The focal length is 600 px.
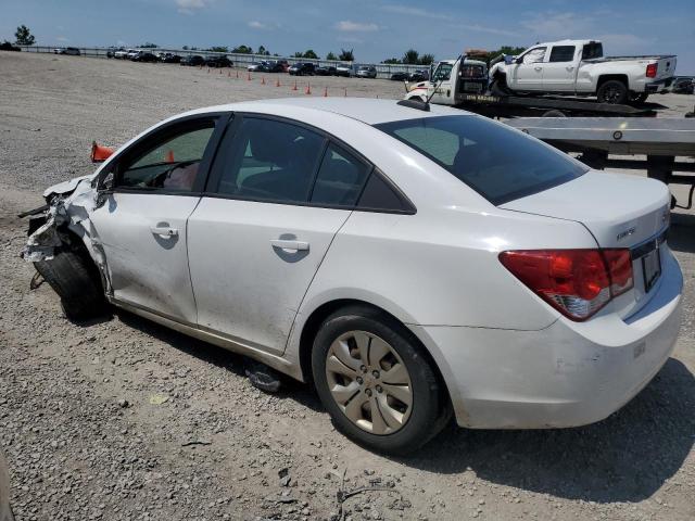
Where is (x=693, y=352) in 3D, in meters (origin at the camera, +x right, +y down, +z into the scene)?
(2.28, 0.61, 3.99)

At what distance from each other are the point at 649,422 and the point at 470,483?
112 cm

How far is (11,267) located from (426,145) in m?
4.47

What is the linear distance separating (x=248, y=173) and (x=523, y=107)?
1576cm

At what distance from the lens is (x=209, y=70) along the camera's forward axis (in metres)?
56.0

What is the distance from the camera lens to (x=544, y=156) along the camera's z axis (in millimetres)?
3418

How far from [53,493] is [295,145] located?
204 cm

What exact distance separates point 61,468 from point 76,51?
8245 centimetres

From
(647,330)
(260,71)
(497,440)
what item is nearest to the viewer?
(647,330)

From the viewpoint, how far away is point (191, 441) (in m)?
3.12

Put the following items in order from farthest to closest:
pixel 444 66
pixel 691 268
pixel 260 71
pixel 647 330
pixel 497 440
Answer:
pixel 260 71 → pixel 444 66 → pixel 691 268 → pixel 497 440 → pixel 647 330

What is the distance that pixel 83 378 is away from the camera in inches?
148

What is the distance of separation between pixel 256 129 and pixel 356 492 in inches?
78.9

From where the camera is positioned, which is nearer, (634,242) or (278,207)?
(634,242)

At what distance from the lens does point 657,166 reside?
6.81m

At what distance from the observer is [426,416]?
270 centimetres

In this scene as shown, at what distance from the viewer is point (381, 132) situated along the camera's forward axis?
3006 mm

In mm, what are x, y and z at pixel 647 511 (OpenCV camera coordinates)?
(1286, 1076, 2588)

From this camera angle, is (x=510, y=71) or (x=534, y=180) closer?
(x=534, y=180)

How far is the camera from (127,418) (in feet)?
10.9

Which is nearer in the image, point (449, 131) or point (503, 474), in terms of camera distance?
point (503, 474)

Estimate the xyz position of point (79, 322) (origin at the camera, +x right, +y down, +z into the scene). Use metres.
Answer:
(-2.02, 0.47, 4.57)

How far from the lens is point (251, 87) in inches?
1422
